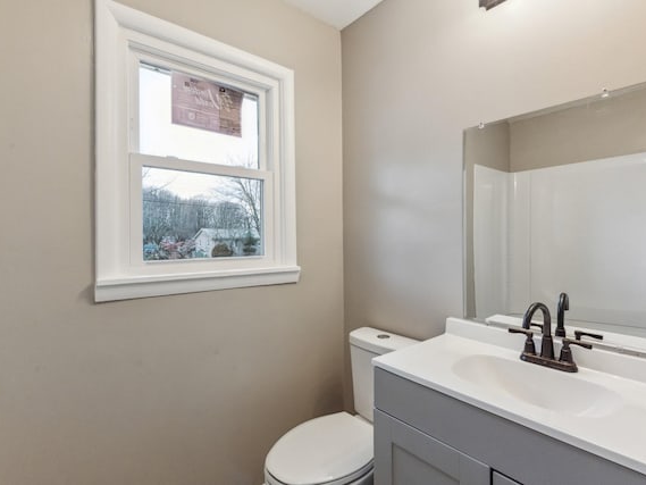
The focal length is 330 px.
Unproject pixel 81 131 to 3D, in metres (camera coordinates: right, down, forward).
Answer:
(-0.83, -0.38, 1.15)

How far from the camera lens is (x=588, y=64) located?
1004mm

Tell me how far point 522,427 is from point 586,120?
3.10ft

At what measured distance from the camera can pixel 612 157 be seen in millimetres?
991

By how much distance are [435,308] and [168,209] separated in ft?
3.97

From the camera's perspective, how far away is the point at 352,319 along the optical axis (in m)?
1.83

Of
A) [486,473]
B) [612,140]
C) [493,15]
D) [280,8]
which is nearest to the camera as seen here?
[486,473]

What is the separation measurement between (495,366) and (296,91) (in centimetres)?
151

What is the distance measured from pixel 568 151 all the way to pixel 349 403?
5.25ft

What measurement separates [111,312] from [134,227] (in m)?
0.32

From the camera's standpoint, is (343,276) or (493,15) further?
(343,276)

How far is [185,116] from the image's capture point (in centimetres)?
143

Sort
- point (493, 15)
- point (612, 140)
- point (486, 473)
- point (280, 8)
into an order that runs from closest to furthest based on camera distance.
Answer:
point (486, 473) < point (612, 140) < point (493, 15) < point (280, 8)

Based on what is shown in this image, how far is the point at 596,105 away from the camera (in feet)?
3.29

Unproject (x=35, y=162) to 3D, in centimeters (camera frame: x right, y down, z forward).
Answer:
(-92, -26, 108)

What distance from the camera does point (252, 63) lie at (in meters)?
1.51

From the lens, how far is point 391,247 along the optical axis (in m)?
1.61

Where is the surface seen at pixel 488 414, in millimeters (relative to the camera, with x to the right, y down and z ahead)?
(409, 422, 796)

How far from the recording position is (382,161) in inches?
64.9

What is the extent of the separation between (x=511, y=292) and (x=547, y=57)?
2.72 feet

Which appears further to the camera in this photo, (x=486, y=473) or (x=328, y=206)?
(x=328, y=206)

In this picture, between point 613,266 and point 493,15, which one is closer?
point 613,266

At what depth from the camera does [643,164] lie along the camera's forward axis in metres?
0.93
